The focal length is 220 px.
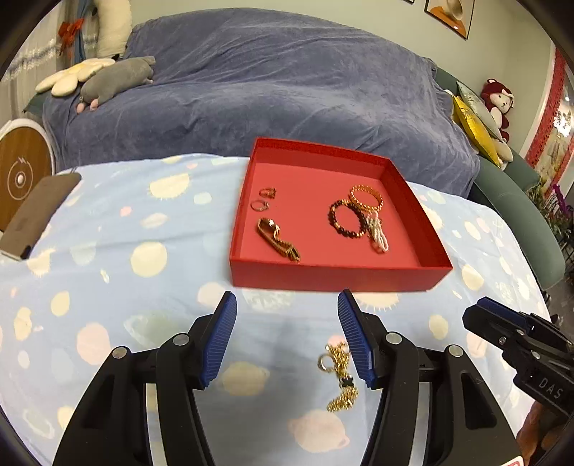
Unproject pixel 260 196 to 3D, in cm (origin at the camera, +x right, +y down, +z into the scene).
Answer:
(-3.8, -6.2, 30.6)

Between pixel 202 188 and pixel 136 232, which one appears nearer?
pixel 136 232

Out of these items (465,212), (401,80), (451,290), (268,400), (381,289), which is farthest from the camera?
(401,80)

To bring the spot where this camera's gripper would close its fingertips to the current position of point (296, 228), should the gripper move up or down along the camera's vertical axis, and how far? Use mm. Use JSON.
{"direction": "up", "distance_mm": 50}

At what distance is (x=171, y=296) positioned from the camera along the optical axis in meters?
0.190

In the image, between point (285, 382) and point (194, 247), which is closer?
point (285, 382)

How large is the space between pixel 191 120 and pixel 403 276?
0.789 m

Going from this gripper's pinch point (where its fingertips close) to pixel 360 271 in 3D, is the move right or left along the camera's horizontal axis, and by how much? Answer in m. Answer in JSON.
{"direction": "right", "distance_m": 0.065}

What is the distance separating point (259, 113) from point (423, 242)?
664 mm

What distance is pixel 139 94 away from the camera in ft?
2.096

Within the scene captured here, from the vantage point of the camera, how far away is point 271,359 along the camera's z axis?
0.170 metres

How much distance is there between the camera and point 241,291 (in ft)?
0.685

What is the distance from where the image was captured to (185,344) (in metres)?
0.070

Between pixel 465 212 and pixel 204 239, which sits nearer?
pixel 204 239

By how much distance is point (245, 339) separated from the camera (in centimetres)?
17.8

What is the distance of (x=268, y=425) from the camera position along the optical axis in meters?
0.130

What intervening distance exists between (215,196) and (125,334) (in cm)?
20.9

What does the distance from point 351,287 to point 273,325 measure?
86mm

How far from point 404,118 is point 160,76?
51.19 inches

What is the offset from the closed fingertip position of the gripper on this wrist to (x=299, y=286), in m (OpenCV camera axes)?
(0.011, 0.009, 0.079)

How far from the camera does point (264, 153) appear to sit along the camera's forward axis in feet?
1.145

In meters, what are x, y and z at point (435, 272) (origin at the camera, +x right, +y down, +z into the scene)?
(0.161, 0.035, 0.204)

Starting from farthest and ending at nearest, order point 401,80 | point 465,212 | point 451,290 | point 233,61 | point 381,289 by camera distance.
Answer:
1. point 401,80
2. point 233,61
3. point 465,212
4. point 451,290
5. point 381,289

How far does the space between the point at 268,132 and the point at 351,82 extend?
63.4cm

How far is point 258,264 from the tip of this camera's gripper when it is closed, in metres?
0.057

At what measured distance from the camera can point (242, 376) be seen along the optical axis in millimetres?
156

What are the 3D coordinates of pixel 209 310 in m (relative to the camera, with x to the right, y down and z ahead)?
(-0.073, 0.064, 0.189)
